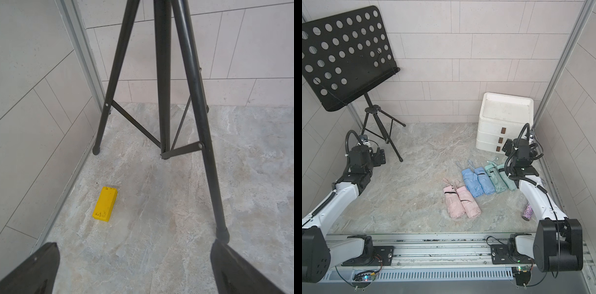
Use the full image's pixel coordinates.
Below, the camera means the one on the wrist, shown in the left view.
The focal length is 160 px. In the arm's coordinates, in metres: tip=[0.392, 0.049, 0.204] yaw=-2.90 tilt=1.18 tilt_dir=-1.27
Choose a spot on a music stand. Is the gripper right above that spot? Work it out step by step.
Music stand: pixel (162, 76)
Where the gripper would land: (155, 281)
Offset right in the image ~ 0.038 m
Offset up in the image ~ 0.208 m
Image right, in the arm's axes = (cos(yaw), sin(yaw)) = (cos(-2.90), sin(-2.90)) = (-0.971, -0.239)
Image up, in the arm's axes = (-sin(yaw), cos(yaw)) = (0.239, -0.971)
Move = offset right * image right + offset up * image up = 0.038 * (-0.971, -0.239) + 0.208 * (0.239, -0.971) = (0.013, -0.211) m
New position = tip + move = (0.392, 0.049) + (0.013, -0.211) = (0.405, -0.162) m
Length of the move = sqrt(0.013**2 + (-0.211)**2) = 0.211 m
Lined up (within 0.02 m)? 0.211 >= 0.02, so no
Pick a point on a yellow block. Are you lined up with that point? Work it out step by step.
Yellow block: pixel (105, 204)
Where the gripper would land: (155, 281)
Offset right in the image ~ -0.088 m
Offset up in the image ~ 0.114 m
Image right, in the arm's axes = (cos(yaw), sin(yaw)) = (cos(-2.90), sin(-2.90)) = (-0.971, -0.239)
Image up, in the arm's axes = (-sin(yaw), cos(yaw)) = (0.239, -0.971)
Move = offset right * image right + offset up * image up = -0.088 * (-0.971, -0.239) + 0.114 * (0.239, -0.971) = (0.113, -0.090) m
New position = tip + move = (0.392, 0.049) + (0.113, -0.090) = (0.505, -0.041) m
Length of the move = sqrt(0.113**2 + (-0.090)**2) = 0.144 m
Lined up (within 0.02 m)? 0.144 >= 0.02, so no
